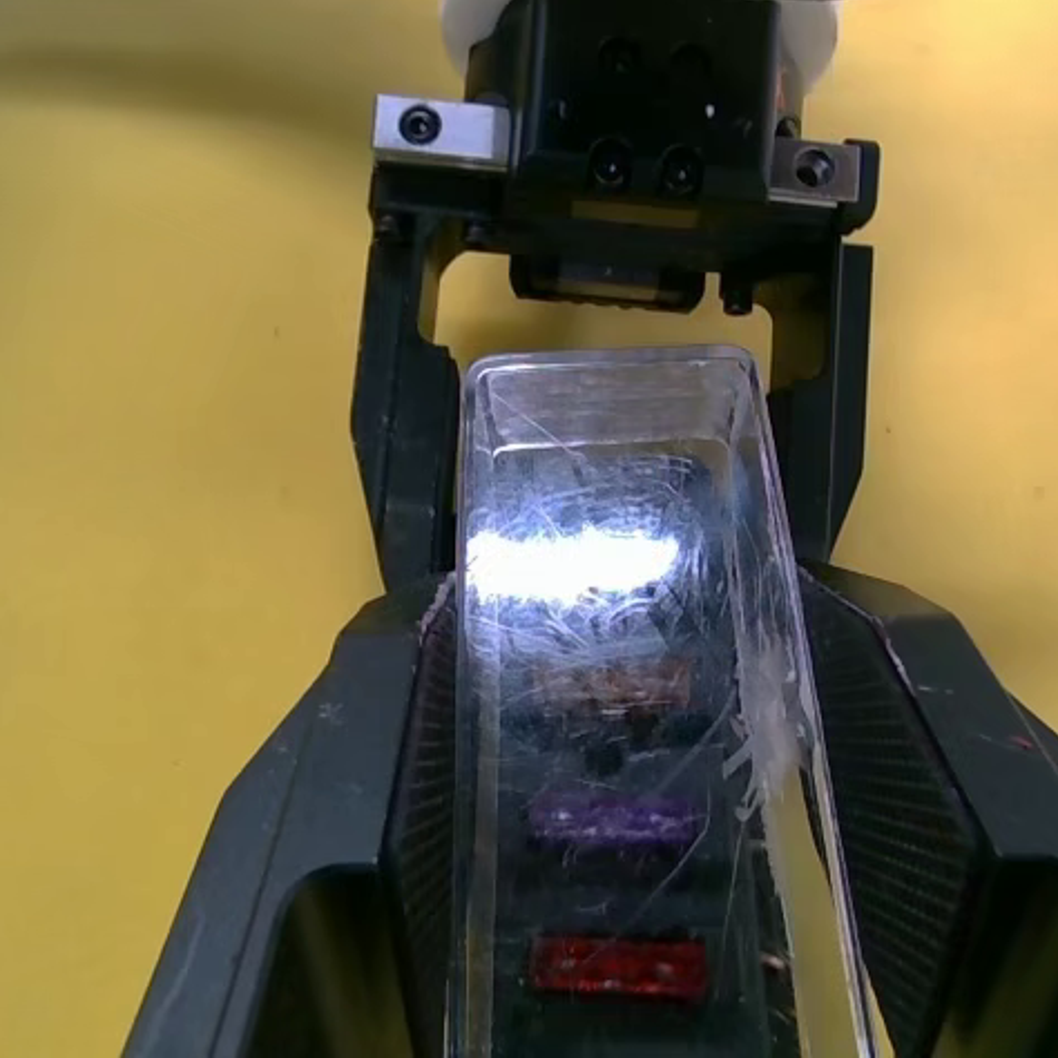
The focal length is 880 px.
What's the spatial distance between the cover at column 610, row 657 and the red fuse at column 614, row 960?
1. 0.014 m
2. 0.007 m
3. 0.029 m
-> 3
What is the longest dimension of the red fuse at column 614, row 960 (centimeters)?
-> 1.6 cm
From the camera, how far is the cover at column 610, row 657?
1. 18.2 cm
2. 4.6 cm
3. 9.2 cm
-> 3
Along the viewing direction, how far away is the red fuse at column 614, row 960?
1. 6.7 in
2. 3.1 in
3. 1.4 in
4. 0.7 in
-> 2
